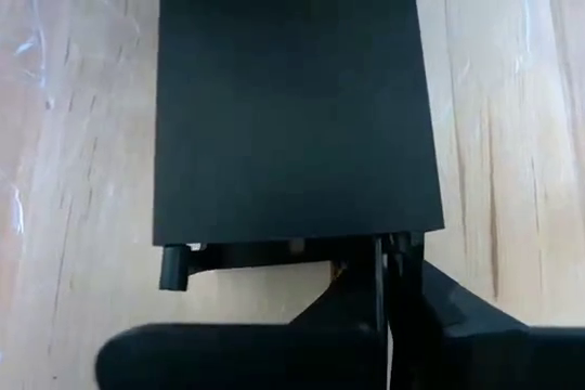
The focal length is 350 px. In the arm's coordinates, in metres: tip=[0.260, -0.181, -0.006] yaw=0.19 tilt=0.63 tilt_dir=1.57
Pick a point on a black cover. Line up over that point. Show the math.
Black cover: at (296, 145)
Where the gripper would land: (373, 259)
Gap right in the picture ≈ -0.025 m
Gap up in the picture ≈ 0.017 m
Picture right, in the arm's axes = (cos(yaw), sin(yaw)) = (cos(0.19), sin(0.19)) = (0.982, 0.189)
Picture up, in the arm's axes = (-sin(yaw), cos(yaw)) = (-0.189, 0.982)
Move = gap right * picture right + gap up * picture up = -0.025 * (0.982, 0.189) + 0.017 * (-0.189, 0.982) = (-0.028, 0.012) m
New position = tip + move = (0.260, -0.181) + (-0.028, 0.012) = (0.232, -0.169) m
Length of the move = sqrt((-0.028)^2 + 0.012^2) = 0.030 m
Lined up before the move (within 0.02 m)? 0.030 >= 0.02, so no
